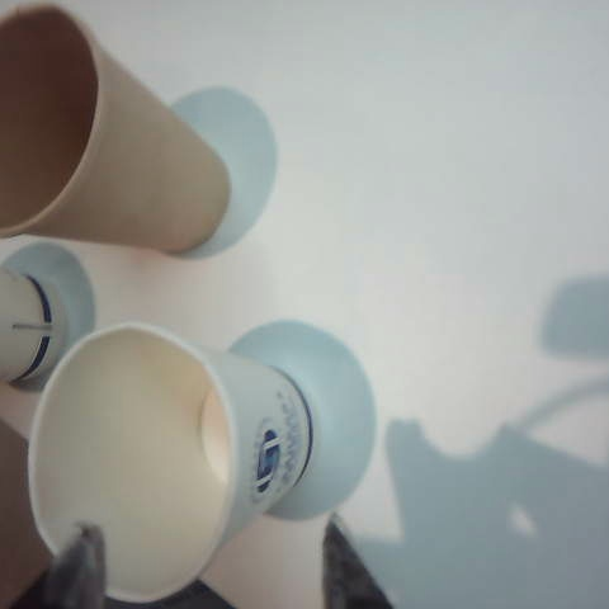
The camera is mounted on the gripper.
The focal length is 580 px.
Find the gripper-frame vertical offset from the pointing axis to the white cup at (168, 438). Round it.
Down 3 in.
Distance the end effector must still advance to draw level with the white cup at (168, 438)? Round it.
4 in.
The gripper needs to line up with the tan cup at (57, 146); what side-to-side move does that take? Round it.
Left 3 in.
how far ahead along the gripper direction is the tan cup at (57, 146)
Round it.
6 in.
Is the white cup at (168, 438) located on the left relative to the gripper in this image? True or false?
True.
